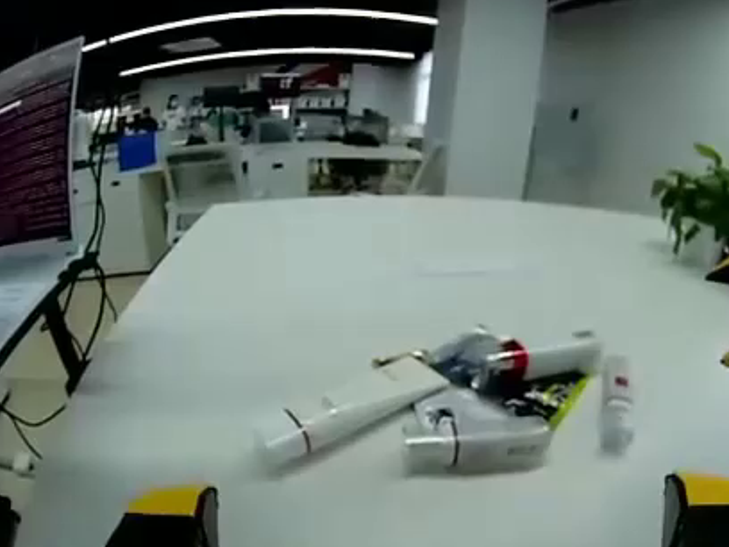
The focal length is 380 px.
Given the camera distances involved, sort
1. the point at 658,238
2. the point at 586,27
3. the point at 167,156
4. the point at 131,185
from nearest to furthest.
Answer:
1. the point at 658,238
2. the point at 167,156
3. the point at 131,185
4. the point at 586,27

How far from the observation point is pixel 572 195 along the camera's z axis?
3137mm

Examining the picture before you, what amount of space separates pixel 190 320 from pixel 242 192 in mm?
1557

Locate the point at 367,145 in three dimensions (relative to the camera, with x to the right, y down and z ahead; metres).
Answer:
(-0.006, -1.054, 3.024)

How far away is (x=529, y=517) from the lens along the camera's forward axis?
216mm

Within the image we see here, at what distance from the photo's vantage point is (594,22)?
2523 mm

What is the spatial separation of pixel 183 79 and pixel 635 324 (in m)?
6.481

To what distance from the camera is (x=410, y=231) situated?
2.770 feet

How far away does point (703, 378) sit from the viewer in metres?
0.337

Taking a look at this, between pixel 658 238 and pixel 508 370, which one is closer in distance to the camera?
pixel 508 370

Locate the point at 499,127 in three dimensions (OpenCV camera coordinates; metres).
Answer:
(1.051, -1.220, 2.810)

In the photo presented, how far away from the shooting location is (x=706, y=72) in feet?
5.077

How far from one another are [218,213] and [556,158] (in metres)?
3.370

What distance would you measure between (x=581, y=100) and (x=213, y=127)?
15.188ft

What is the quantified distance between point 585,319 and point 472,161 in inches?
104.94

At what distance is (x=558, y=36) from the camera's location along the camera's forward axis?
3.027 m

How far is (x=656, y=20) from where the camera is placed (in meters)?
1.848

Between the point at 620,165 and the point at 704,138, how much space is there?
85.2cm

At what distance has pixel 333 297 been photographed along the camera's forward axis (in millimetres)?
548

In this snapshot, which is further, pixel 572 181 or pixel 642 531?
pixel 572 181

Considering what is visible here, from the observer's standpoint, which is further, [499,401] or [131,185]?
[131,185]

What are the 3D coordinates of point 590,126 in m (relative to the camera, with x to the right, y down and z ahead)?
(1.958, -1.402, 2.803)

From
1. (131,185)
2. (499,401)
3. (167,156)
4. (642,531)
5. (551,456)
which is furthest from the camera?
(131,185)
